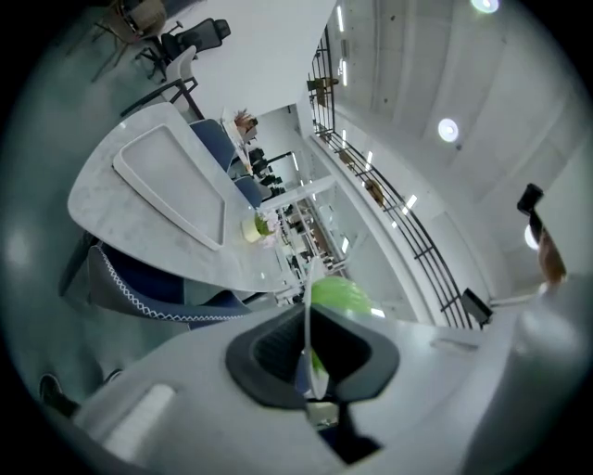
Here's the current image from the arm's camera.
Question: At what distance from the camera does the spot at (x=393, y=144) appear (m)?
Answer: 3.947

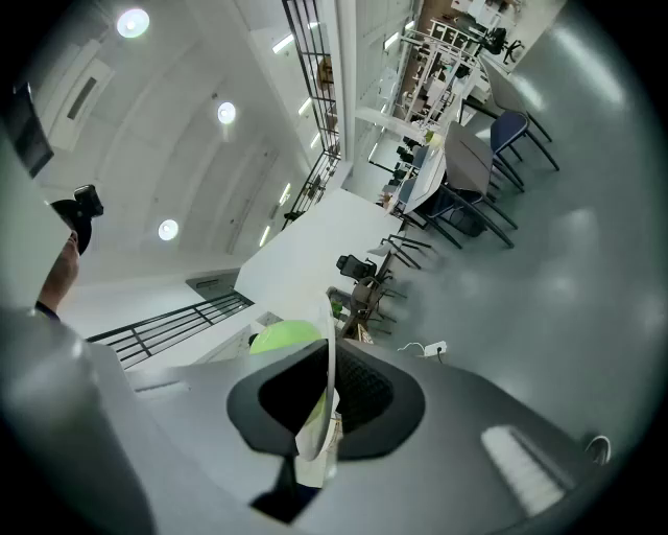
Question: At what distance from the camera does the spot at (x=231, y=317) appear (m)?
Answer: 3.415

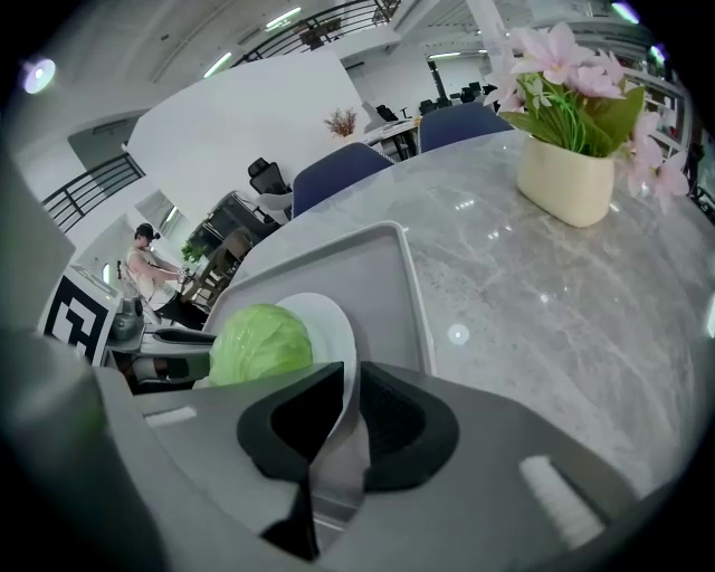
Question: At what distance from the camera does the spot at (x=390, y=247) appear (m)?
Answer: 0.188

